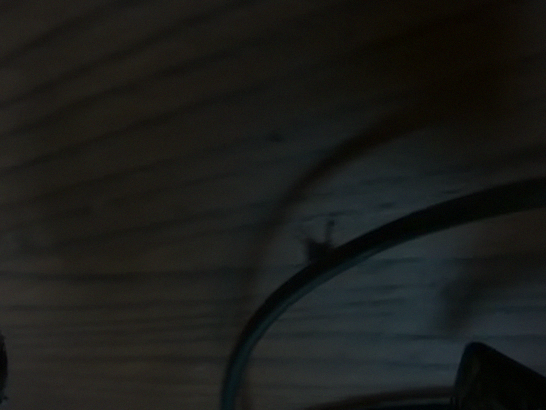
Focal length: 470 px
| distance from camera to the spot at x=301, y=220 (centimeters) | 9.7 |
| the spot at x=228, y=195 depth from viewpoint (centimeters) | 9.6 |
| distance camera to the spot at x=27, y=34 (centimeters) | 8.4 |
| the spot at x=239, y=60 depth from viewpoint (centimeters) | 8.0 |
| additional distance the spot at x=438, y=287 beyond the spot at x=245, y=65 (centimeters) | 2.0 |
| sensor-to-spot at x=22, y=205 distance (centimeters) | 10.9 |
